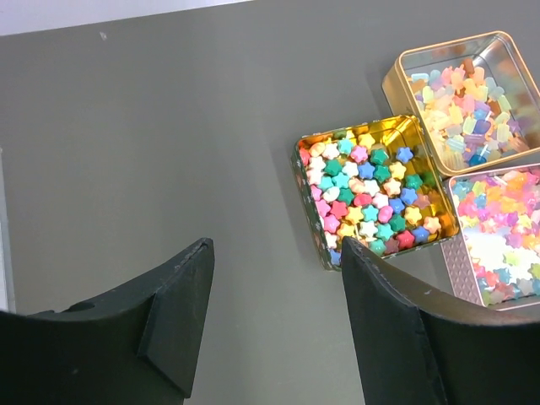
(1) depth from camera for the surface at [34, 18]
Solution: Around 45.5 centimetres.
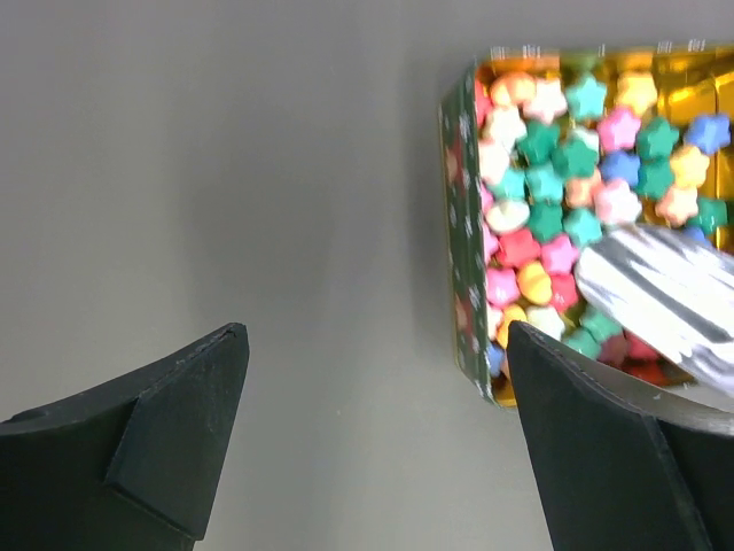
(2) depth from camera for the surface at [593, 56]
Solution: Around 22.6 centimetres.
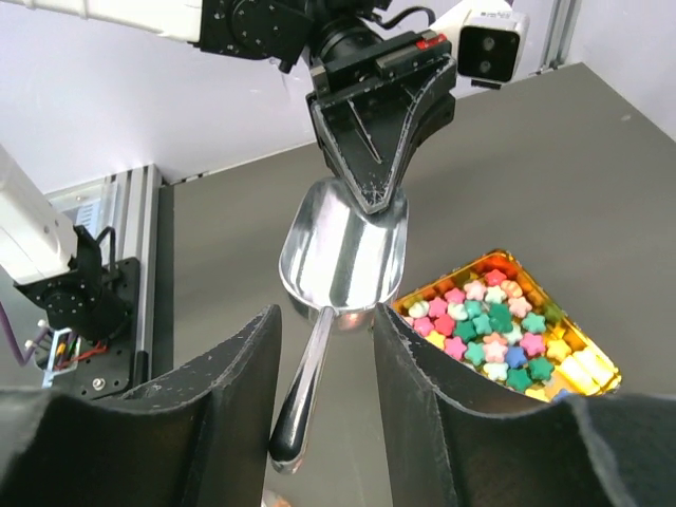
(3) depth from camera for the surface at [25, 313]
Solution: Around 58.0 centimetres.
